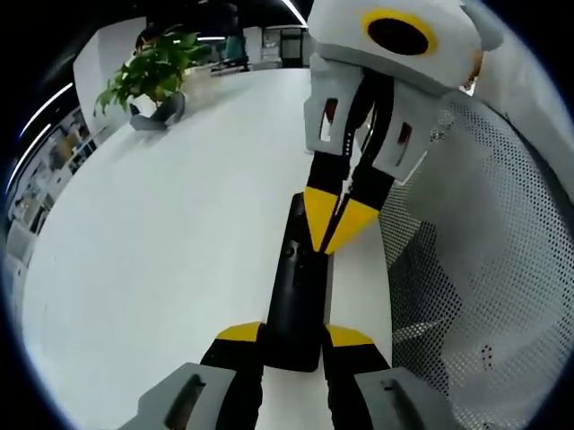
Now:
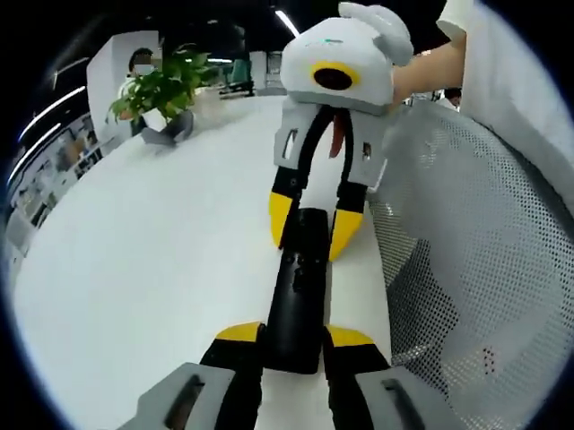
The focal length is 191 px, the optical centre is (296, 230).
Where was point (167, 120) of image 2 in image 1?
[157, 104]
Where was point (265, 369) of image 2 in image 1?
[266, 368]
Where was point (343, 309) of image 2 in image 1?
[344, 306]
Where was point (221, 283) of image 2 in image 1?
[220, 281]
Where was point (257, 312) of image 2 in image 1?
[258, 310]
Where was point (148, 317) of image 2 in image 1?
[151, 320]
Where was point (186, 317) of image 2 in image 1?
[188, 319]
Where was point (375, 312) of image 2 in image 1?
[376, 309]
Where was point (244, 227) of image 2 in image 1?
[240, 218]
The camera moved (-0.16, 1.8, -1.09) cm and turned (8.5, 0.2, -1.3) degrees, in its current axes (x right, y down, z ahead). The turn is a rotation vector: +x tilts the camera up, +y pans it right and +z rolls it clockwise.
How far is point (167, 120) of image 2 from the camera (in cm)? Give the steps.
In image 1: (157, 104)
Lens distortion: too large to triangulate
Depth ≈ 41.1 cm
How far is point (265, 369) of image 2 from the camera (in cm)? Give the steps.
In image 1: (266, 368)
Lens distortion: too large to triangulate
Depth ≈ 10.4 cm
